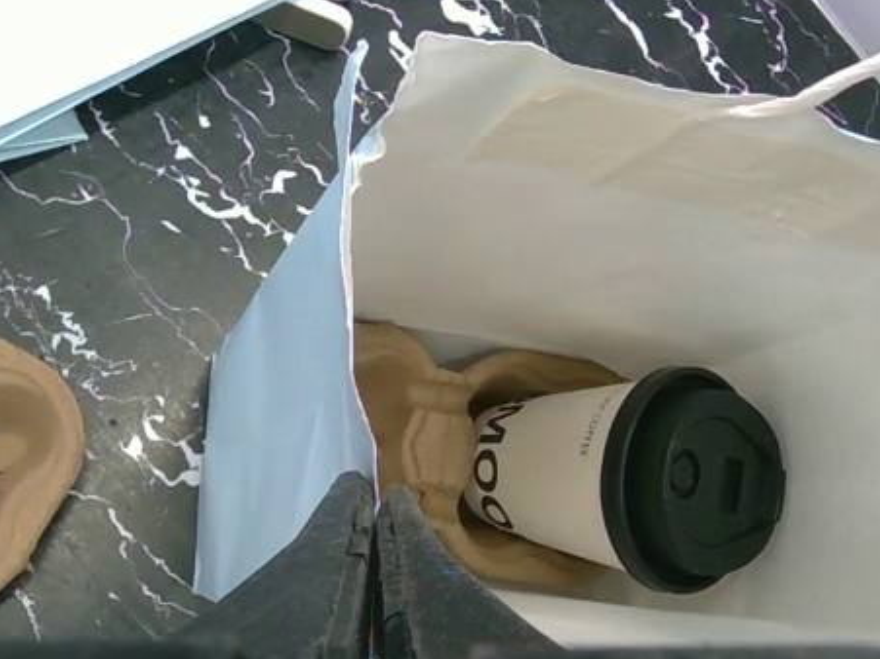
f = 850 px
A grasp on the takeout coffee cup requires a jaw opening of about 7.8 cm.
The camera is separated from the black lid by 31.3 cm.
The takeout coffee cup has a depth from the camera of 31.4 cm.
